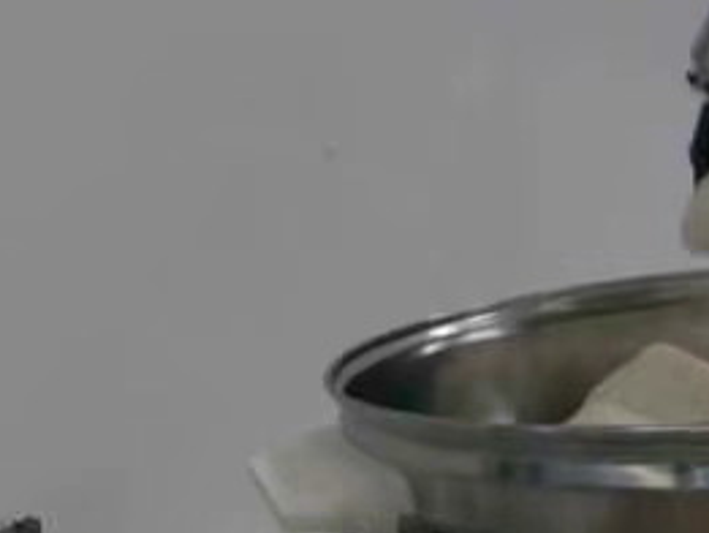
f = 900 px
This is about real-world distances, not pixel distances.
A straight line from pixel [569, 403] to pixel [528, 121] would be 0.253 m long.
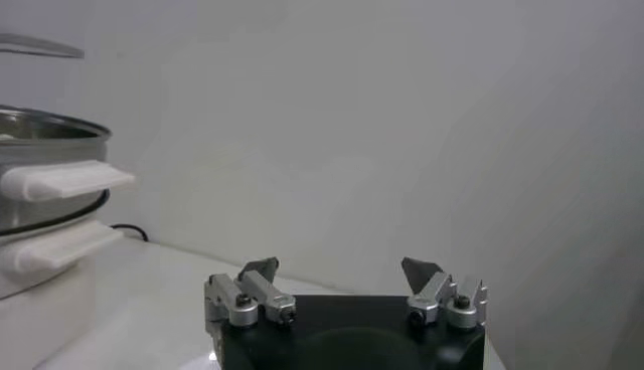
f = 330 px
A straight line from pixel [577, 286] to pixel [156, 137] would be 0.728 m long.
